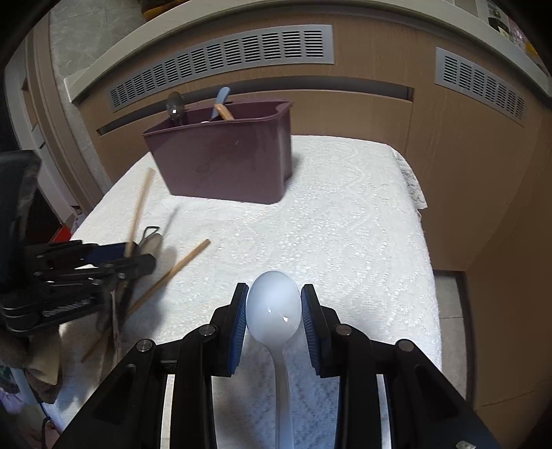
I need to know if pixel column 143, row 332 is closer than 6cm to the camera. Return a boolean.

false

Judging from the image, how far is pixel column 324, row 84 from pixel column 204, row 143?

About 25.9cm, straight-line.

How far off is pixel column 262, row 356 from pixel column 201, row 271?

About 9.7cm apart.

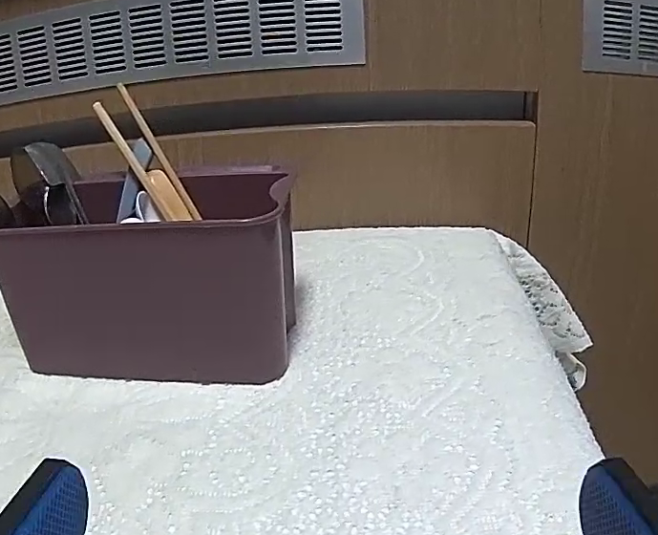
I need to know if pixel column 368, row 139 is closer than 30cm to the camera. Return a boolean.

false

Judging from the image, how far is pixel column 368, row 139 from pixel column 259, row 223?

About 23.4cm, straight-line.

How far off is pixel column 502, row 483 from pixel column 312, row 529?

About 9.2cm apart.

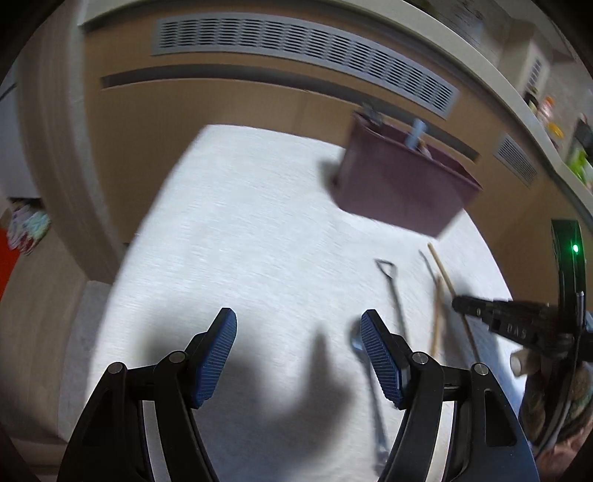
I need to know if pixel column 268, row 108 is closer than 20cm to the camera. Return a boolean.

false

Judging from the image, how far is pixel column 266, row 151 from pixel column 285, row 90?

About 13.0cm, straight-line.

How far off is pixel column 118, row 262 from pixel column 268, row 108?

About 64.4cm apart.

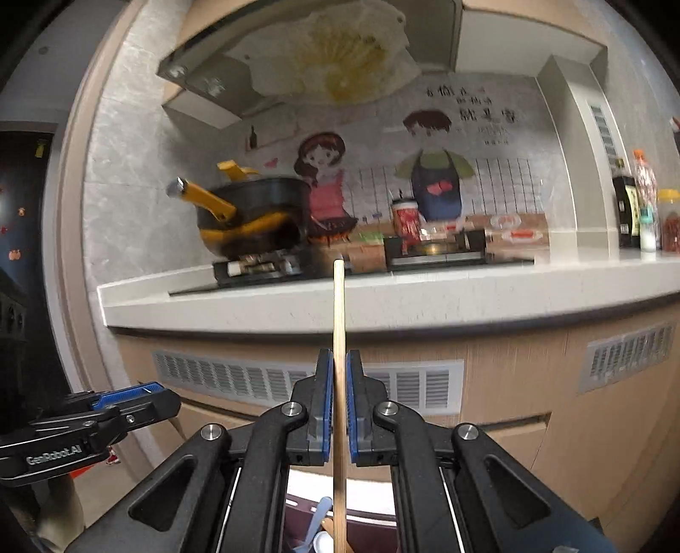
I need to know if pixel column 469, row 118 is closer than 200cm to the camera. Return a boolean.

true

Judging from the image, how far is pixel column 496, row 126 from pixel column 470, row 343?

About 80.9cm, straight-line.

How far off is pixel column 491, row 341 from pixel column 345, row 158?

About 76.0cm apart.

